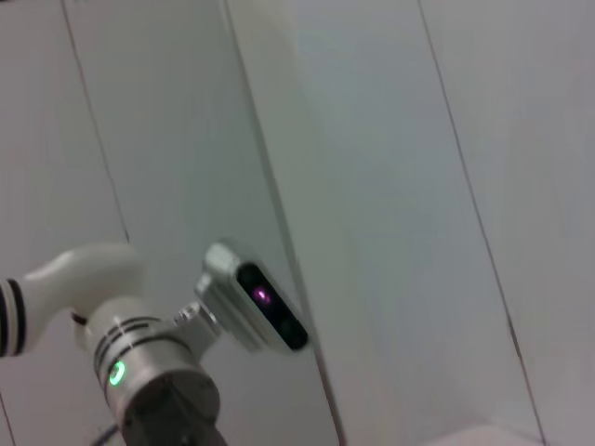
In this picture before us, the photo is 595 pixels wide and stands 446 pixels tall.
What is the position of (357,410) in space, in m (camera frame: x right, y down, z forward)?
(0.103, 0.359, 1.092)

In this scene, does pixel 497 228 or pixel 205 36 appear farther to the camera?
pixel 205 36

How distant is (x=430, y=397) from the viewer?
0.778 metres

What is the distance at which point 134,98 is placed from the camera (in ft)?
4.297

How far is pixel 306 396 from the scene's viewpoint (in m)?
1.371

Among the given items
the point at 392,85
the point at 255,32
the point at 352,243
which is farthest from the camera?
the point at 255,32

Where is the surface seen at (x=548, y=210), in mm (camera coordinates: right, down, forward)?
(207, -12, 481)

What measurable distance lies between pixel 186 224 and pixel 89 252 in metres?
0.904

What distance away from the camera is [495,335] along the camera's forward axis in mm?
601

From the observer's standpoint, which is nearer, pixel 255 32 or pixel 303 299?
pixel 255 32

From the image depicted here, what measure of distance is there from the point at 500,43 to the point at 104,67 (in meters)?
1.047

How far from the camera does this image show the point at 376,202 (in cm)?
76.9

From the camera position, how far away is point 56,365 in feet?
4.321

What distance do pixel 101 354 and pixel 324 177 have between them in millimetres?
610

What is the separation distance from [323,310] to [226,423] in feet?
1.459

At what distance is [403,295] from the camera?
0.768m

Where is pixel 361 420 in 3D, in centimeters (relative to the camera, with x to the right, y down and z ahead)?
(10.9, 37.5, 108.2)

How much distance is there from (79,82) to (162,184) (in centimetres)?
29.2

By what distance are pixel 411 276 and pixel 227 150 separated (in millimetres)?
728

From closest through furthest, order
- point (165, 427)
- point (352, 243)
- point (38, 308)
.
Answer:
point (165, 427) < point (38, 308) < point (352, 243)

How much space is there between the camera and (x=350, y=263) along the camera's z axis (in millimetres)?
921

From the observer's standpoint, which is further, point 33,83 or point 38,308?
point 33,83

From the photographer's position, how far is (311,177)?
0.985 meters
